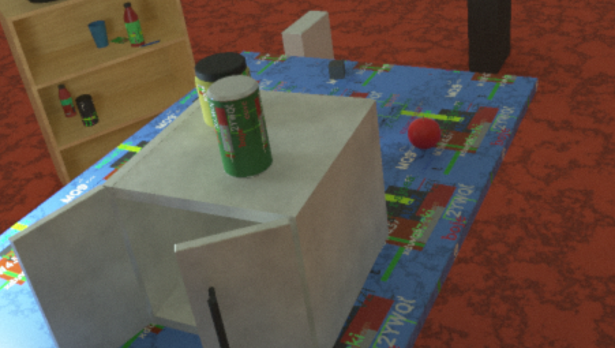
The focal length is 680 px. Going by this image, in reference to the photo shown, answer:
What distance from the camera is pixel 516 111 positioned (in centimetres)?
144.0

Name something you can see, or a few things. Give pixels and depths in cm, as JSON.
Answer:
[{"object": "can", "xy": [240, 126], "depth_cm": 84.1}]

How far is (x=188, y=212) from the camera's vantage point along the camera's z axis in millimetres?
1095

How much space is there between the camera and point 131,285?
100.5cm

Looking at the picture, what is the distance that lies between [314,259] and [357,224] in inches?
6.18

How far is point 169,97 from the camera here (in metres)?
2.919

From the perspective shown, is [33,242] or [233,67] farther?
[233,67]

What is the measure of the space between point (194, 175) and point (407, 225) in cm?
42.3

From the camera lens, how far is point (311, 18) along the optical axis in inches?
109.27

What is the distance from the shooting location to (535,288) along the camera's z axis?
210.7 centimetres

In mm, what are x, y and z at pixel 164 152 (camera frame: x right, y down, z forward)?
(-207, -32, 976)

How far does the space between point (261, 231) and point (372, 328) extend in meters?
0.291

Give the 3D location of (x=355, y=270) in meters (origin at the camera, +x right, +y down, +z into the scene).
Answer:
(0.071, 0.143, 1.024)

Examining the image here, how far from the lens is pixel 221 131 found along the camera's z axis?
0.852 metres

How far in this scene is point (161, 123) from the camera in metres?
1.615

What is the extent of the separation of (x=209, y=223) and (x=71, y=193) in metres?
0.411
